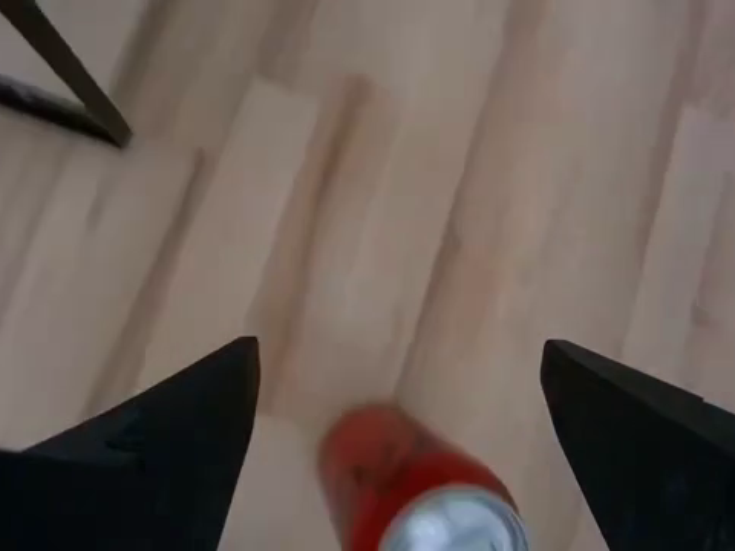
Please state the horizontal and vertical adjustment that aligns the gripper's axis with the can located at [415, 496]. -> right 5 mm / down 67 mm
What is the remaining forward travel for the fingers to reach the can located at [415, 496]? -> 32 mm
